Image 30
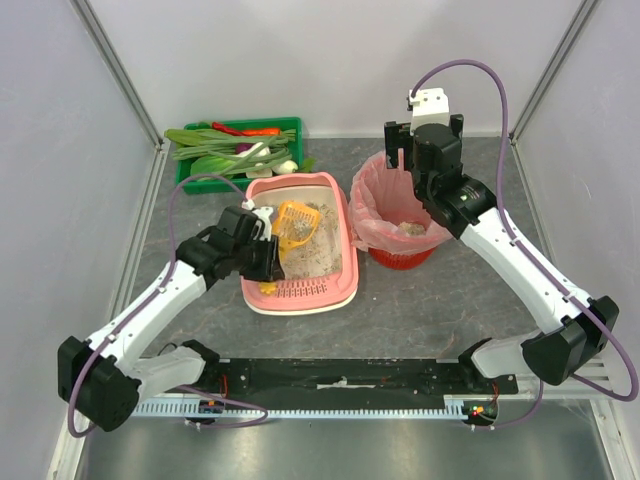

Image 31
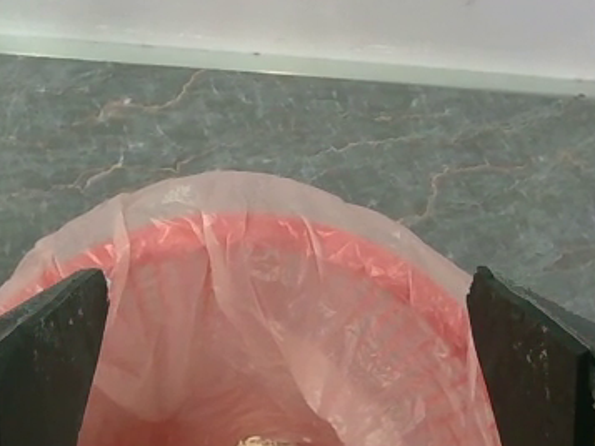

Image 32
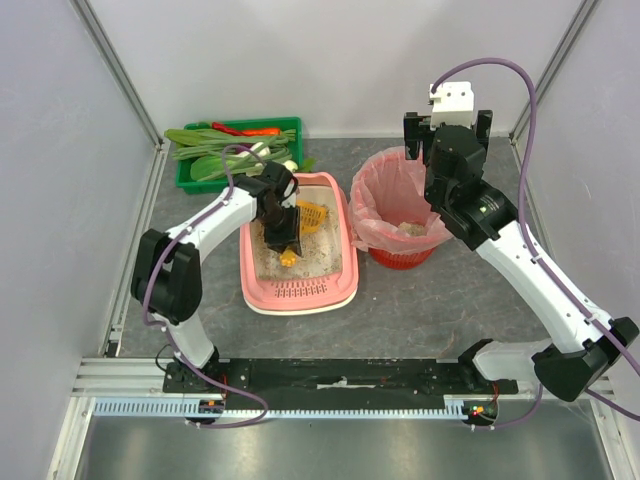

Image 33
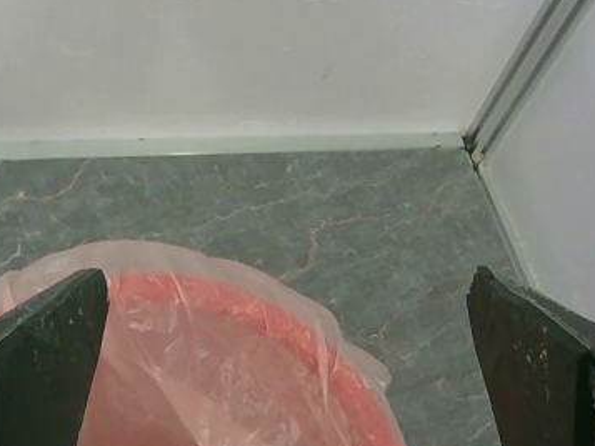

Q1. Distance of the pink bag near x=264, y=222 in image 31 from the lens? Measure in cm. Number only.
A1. 29.2

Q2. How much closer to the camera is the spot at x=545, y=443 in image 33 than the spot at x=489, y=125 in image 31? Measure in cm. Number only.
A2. 51.4

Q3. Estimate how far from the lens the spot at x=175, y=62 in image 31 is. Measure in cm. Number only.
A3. 59.8

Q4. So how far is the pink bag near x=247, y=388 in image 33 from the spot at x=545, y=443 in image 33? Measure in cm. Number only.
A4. 27.3

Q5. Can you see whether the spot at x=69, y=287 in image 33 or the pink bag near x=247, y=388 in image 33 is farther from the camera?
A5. pink bag near x=247, y=388 in image 33

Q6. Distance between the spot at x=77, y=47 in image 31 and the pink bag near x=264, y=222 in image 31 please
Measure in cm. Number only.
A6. 38.4

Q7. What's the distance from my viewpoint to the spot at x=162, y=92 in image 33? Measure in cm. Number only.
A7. 64.3

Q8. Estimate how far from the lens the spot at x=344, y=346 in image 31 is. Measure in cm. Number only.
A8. 32.0

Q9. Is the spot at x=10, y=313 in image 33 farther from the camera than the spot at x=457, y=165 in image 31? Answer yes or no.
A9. No

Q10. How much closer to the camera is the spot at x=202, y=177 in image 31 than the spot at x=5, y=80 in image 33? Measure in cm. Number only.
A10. 29.1

